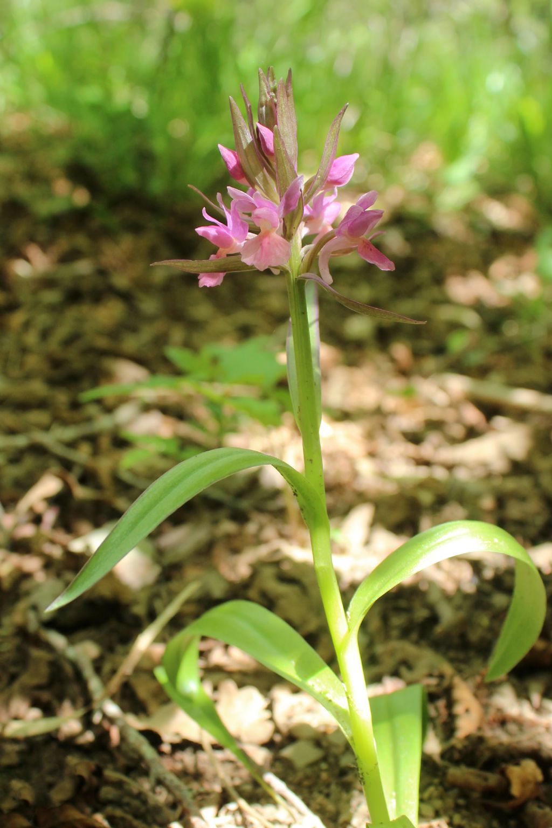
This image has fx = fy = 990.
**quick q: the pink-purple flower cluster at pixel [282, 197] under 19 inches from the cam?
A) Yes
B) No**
A

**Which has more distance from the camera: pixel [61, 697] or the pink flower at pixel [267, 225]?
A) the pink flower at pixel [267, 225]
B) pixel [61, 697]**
B

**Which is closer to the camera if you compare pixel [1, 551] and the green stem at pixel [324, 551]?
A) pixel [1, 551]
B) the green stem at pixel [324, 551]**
B

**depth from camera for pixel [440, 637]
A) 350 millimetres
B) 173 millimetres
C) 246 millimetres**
A

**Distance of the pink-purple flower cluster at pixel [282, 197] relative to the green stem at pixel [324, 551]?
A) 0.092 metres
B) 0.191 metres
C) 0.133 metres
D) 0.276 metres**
A

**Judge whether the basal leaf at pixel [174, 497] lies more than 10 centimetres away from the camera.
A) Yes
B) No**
A

